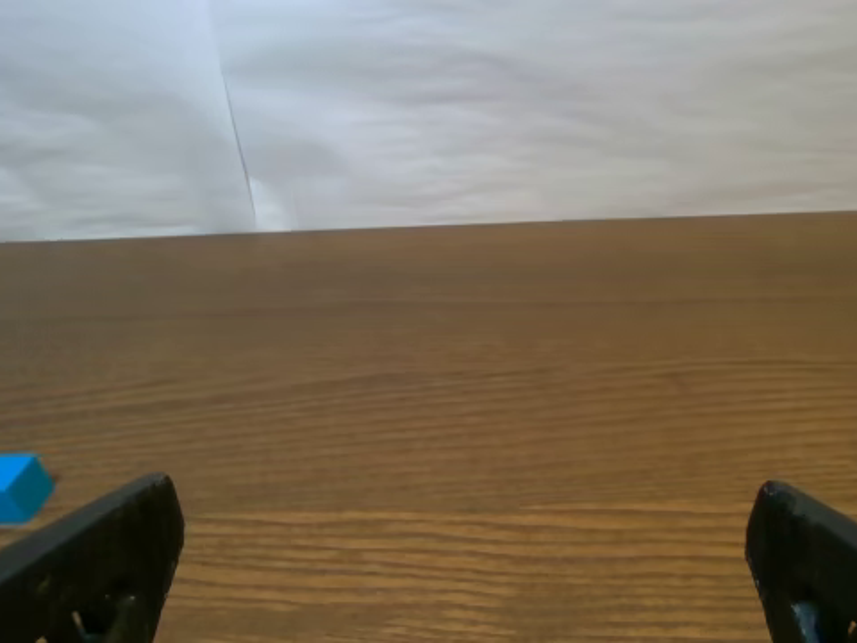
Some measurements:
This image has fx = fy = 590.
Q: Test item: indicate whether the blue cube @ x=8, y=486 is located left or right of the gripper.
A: left
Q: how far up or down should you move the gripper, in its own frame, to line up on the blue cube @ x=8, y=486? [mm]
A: down: 146
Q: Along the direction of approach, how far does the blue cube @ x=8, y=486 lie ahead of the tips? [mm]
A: 153
